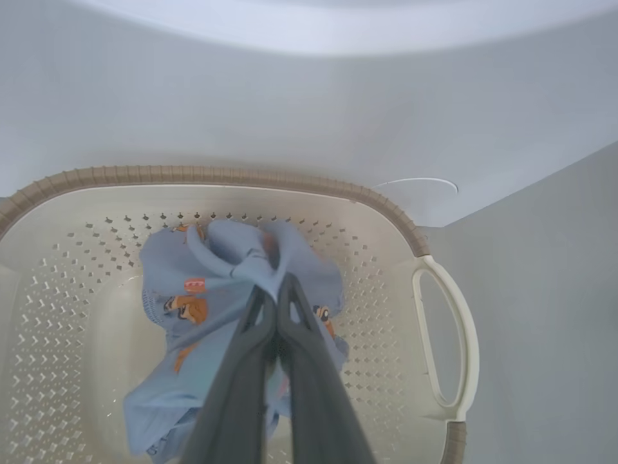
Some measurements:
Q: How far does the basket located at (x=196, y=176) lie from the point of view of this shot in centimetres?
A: 20.8
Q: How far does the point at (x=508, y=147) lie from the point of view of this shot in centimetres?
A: 24.8
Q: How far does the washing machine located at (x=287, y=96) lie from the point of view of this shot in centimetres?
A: 16.5
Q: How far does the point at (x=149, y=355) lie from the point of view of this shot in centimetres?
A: 26.4
